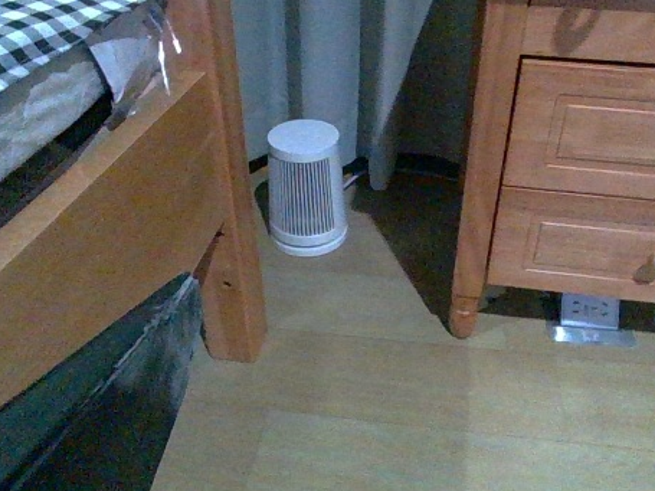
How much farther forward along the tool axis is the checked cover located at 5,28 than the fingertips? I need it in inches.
9.4
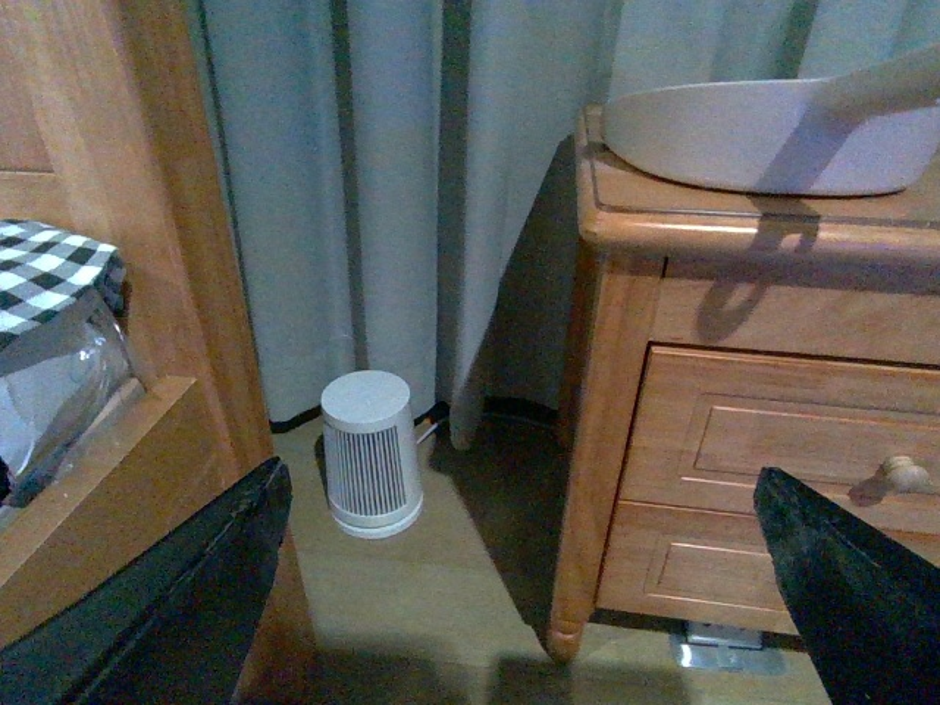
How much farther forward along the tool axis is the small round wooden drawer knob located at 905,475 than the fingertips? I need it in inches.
9.1
